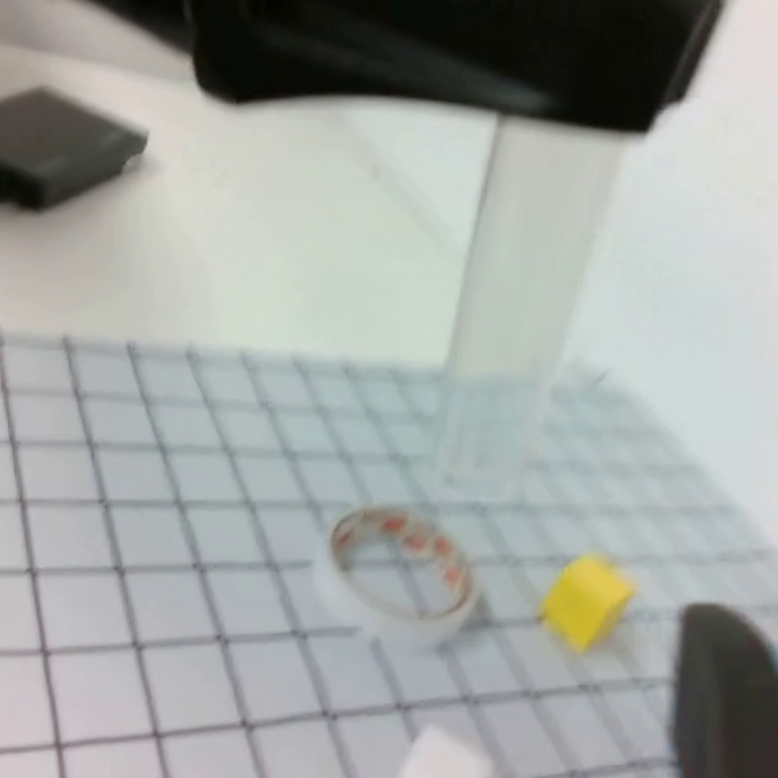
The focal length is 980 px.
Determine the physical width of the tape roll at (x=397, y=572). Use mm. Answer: 85 millimetres
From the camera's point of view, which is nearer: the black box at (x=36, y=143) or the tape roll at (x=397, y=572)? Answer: the tape roll
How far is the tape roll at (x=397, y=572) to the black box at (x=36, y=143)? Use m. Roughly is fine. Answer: 0.47 metres
